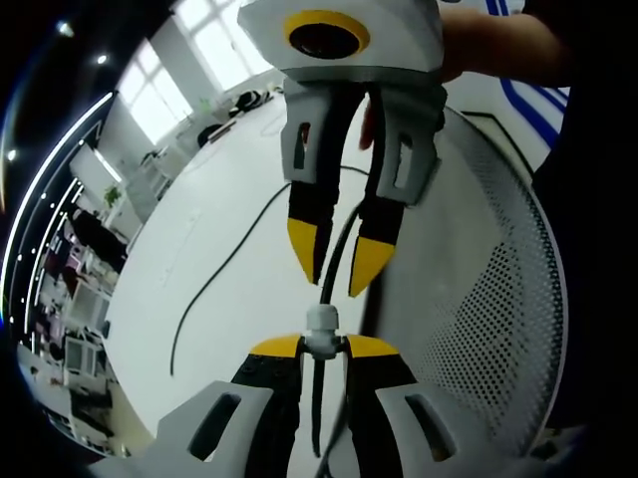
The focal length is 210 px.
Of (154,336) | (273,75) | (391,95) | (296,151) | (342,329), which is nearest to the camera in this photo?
(391,95)

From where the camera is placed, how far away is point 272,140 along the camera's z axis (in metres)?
0.746

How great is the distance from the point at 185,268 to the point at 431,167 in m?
0.613

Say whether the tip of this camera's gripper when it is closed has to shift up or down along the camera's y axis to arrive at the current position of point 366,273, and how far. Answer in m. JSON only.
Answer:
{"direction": "up", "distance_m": 0.041}

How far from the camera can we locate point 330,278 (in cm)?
13.0

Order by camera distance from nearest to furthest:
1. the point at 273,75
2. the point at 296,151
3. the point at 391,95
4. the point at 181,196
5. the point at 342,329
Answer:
the point at 391,95
the point at 296,151
the point at 342,329
the point at 181,196
the point at 273,75

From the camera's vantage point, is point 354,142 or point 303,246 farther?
point 354,142

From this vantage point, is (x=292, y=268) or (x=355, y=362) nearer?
(x=355, y=362)

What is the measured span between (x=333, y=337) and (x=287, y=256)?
0.305 meters

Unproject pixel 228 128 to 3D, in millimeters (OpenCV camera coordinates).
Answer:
(-619, -744, 1164)

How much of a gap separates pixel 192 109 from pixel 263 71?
1.294 metres

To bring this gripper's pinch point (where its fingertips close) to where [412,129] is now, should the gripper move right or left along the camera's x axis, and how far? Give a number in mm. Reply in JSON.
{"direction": "right", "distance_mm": 36}

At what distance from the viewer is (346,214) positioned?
411 millimetres

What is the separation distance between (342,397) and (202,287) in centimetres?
38.9

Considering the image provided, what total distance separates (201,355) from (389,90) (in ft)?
1.599

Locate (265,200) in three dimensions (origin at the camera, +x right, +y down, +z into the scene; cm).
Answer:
(-14.6, -10.4, 52.8)

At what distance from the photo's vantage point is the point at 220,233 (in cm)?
52.2

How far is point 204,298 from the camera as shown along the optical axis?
0.416 metres

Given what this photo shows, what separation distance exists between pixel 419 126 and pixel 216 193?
72.8 cm

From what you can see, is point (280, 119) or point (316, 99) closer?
point (316, 99)

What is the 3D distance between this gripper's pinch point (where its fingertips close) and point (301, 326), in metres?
0.217

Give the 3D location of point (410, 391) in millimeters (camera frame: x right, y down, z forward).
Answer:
(29, 50, 52)

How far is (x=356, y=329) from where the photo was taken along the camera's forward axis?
0.285m

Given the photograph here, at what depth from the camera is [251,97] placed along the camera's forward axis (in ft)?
3.895

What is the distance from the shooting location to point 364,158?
0.492 metres

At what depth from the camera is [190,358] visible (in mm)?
338

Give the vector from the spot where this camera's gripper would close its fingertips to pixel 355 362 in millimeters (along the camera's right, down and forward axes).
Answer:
(10, -8, -39)
